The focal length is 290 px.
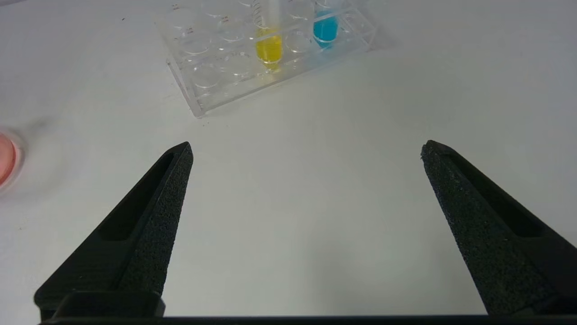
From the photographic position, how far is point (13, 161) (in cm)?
28.1

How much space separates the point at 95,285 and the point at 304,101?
304 millimetres

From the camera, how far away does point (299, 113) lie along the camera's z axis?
1.102ft

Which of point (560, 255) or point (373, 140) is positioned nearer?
point (560, 255)

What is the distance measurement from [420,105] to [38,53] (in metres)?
0.460

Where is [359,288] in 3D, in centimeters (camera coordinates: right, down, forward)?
(6.7, 11.5, 26.2)

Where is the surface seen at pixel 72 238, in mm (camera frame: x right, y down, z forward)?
(-192, 70, 259)

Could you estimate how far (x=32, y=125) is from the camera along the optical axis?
0.301 meters

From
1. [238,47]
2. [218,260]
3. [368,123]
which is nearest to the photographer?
[218,260]

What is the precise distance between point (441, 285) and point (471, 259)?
220 mm

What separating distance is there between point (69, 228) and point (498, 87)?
1.693ft

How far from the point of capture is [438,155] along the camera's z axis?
0.105 meters

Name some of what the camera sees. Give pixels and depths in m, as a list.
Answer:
- yellow tube [269,44]: 0.314 m

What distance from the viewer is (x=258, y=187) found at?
29.5cm

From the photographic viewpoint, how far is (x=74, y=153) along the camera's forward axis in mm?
292

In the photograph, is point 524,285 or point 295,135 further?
point 295,135

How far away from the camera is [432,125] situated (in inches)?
13.57

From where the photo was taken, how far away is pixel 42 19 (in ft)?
1.181
